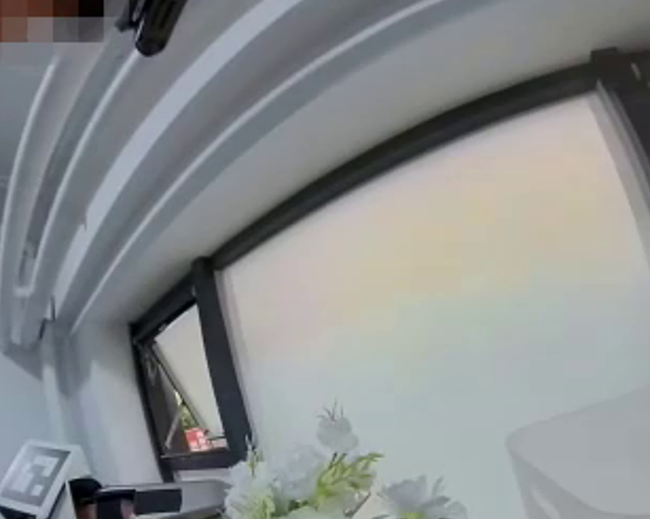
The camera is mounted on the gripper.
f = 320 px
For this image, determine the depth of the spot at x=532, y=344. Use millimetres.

683

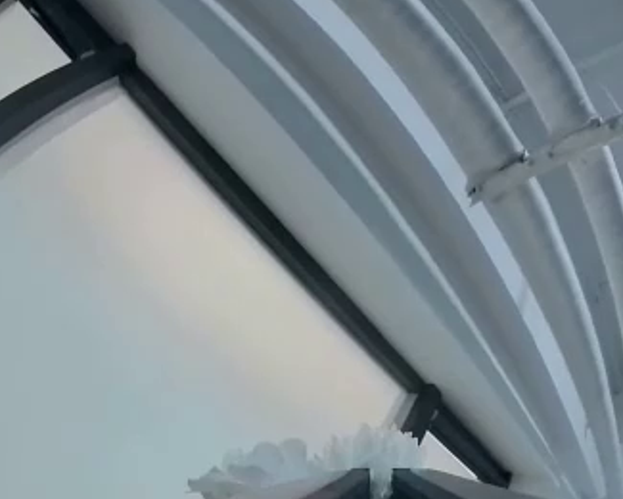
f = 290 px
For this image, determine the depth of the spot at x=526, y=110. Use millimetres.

520

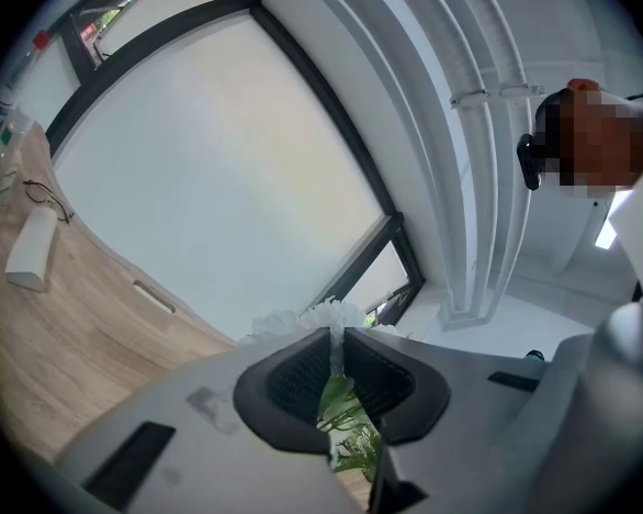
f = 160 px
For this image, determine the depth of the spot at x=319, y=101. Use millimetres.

649

